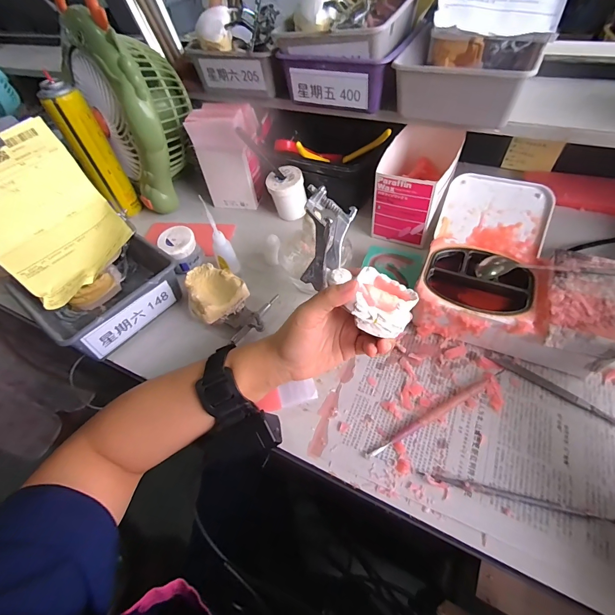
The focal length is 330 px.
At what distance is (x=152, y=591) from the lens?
29.6 cm

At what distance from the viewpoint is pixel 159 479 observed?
2.782ft

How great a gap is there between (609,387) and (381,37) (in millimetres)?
463

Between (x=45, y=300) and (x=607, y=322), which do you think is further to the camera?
(x=45, y=300)

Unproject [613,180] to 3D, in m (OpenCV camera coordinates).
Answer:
(0.494, -0.205, 0.540)

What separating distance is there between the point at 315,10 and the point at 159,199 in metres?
0.357

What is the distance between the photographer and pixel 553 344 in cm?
32.2

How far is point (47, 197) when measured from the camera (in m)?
0.437

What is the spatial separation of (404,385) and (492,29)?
43.7 cm

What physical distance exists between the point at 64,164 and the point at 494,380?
0.589 m

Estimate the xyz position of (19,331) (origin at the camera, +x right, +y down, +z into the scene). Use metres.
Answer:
(-0.676, 0.056, 0.785)

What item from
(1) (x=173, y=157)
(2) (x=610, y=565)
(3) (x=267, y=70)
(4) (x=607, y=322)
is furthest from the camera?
(1) (x=173, y=157)

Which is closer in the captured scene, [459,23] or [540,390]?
[540,390]

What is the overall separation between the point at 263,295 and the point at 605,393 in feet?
1.303

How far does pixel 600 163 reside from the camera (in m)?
0.537

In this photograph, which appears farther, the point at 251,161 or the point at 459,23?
the point at 251,161

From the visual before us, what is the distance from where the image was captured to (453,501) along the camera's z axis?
0.293 metres

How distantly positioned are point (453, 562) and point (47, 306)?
1.885 ft

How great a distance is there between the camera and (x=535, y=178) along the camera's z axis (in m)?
0.562

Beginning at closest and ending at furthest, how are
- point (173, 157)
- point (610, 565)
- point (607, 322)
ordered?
point (610, 565), point (607, 322), point (173, 157)

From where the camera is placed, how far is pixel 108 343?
403 millimetres

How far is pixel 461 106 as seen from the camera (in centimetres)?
40.9

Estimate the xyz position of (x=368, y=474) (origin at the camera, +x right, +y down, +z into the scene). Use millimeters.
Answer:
(57, 156, 313)
